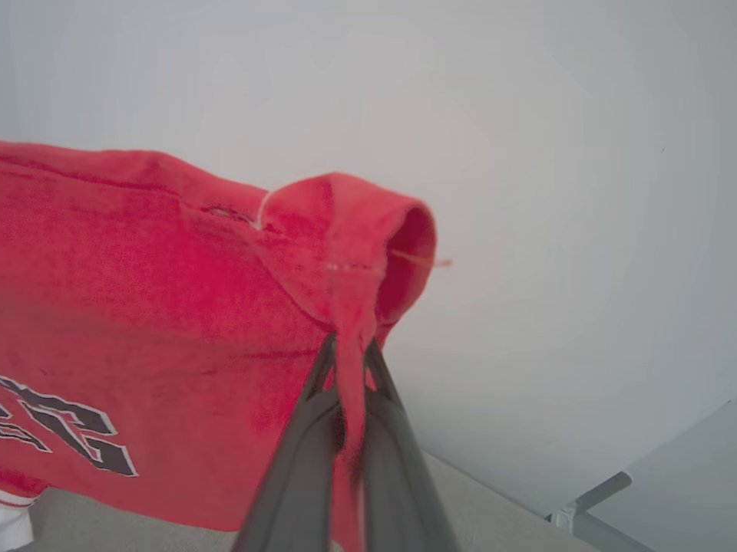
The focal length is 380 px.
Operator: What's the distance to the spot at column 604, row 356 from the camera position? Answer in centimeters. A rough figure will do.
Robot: The depth is 47 centimeters.
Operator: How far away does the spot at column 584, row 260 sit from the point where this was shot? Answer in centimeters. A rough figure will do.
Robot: About 42 centimeters from the camera.
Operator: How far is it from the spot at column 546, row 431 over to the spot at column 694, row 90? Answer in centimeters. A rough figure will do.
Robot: Roughly 46 centimeters.
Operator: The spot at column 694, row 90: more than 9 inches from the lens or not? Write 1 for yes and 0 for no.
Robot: 1
